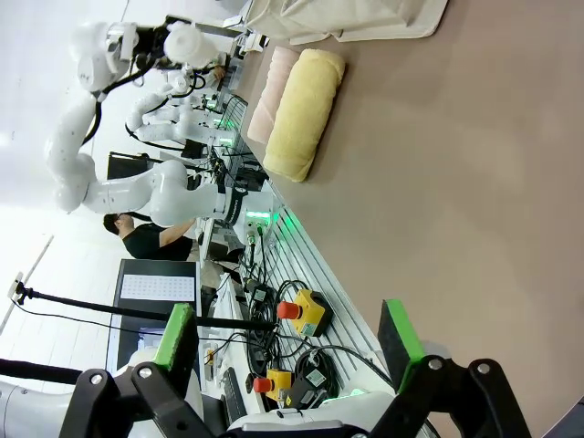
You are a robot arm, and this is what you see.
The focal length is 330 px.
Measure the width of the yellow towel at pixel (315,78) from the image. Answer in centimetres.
Approximately 7.8 cm.
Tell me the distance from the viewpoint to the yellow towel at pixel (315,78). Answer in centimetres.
Approximately 46.8 cm.
